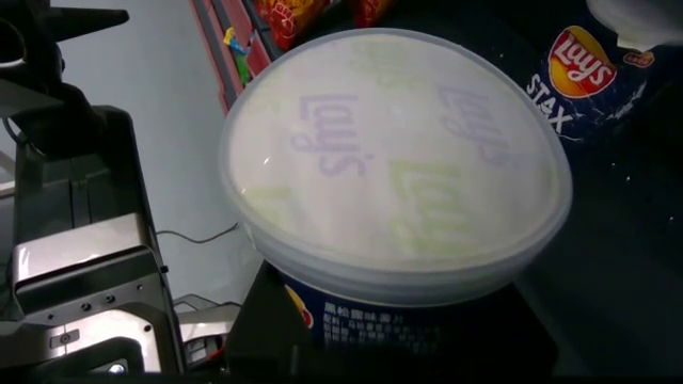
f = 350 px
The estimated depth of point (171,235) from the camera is 1.224 meters.
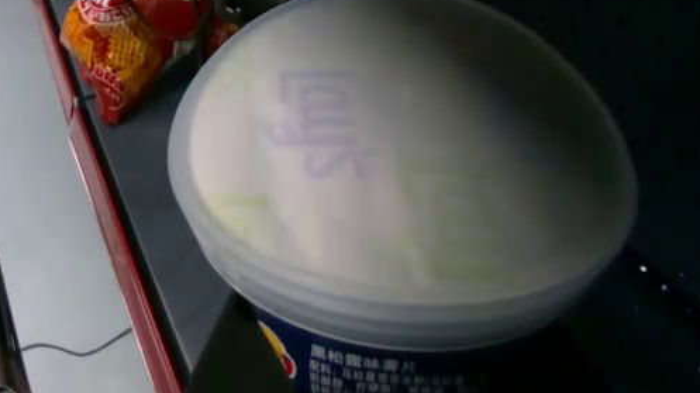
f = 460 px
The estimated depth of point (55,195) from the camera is 1.376 meters.
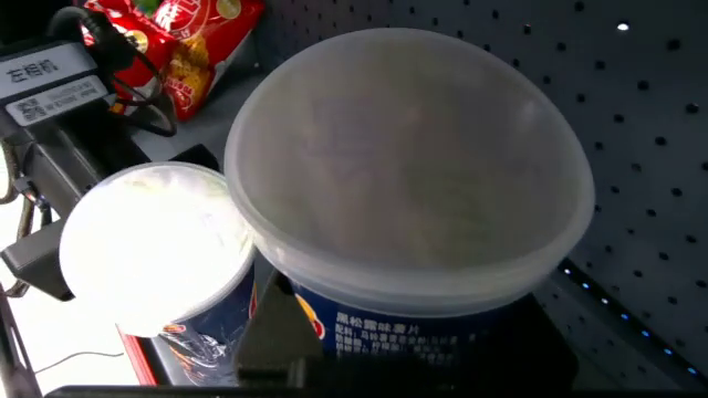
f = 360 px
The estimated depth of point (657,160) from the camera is 0.210 meters.
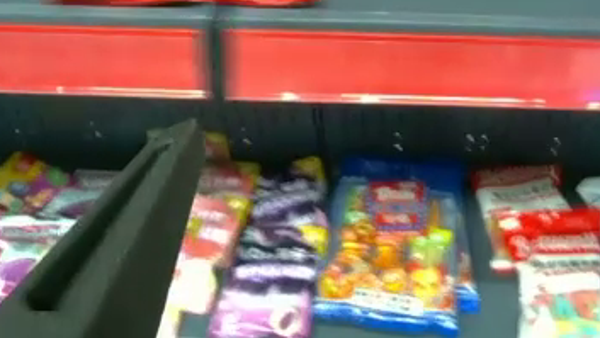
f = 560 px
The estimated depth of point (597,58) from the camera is 0.292 meters.
